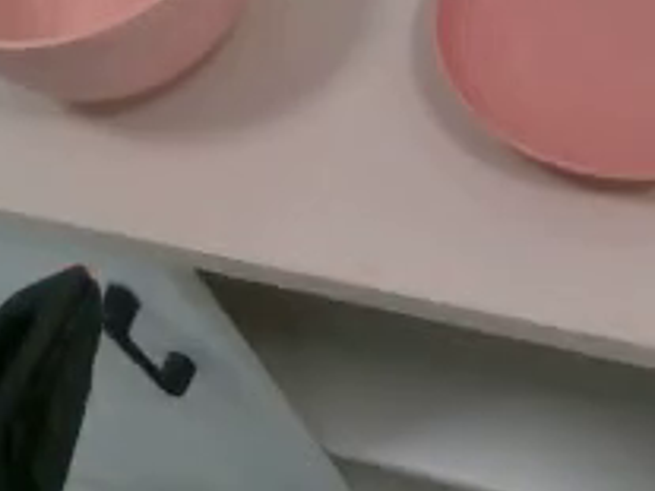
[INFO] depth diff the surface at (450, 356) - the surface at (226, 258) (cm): 33.8
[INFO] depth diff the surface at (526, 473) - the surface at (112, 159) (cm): 24.2
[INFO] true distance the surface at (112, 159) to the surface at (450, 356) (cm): 37.0
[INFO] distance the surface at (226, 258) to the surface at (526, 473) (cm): 36.7
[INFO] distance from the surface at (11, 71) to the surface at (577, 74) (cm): 22.7
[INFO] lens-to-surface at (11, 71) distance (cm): 42.5
